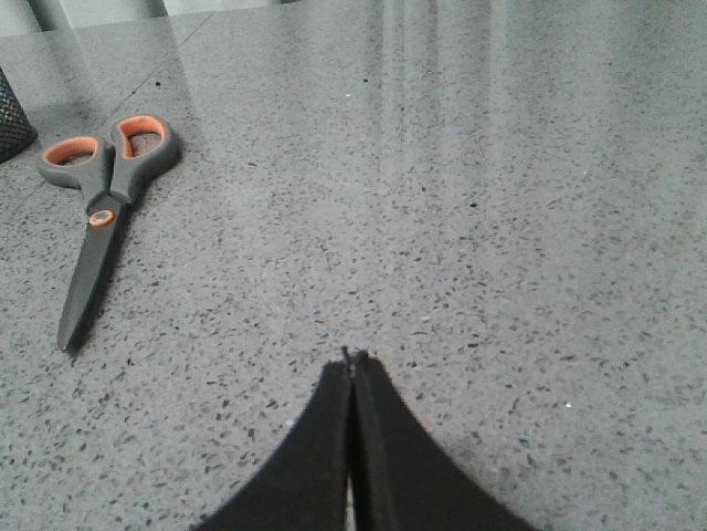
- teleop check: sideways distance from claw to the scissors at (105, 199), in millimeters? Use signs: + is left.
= 124
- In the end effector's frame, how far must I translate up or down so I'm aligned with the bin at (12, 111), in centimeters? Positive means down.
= -3.3
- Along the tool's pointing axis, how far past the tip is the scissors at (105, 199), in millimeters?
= 167
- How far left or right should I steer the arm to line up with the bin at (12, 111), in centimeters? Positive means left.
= 22.0
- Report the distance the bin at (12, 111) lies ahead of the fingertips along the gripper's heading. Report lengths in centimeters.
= 26.9
